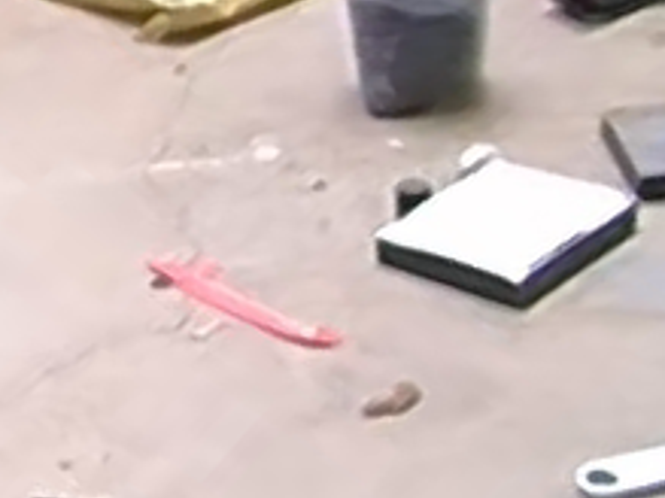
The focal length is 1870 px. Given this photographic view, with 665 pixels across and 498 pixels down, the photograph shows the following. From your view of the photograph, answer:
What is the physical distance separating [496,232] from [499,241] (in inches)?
0.48

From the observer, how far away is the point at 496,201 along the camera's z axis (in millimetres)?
1725

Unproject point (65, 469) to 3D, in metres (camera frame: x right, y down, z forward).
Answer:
(-0.204, 0.168, 1.422)

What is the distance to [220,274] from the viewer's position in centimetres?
170.0

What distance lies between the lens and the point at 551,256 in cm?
164.9

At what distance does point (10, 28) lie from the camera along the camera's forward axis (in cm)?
230.3

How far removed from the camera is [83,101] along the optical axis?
2088 millimetres

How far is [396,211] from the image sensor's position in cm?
174.6

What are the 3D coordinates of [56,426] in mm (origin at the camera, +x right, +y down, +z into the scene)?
(-219, 141, 1480)

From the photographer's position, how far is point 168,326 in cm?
161.7

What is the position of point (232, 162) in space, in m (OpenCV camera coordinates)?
(-0.102, -0.088, 1.926)

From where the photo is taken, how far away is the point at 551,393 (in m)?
1.478

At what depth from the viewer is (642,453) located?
1.393 metres
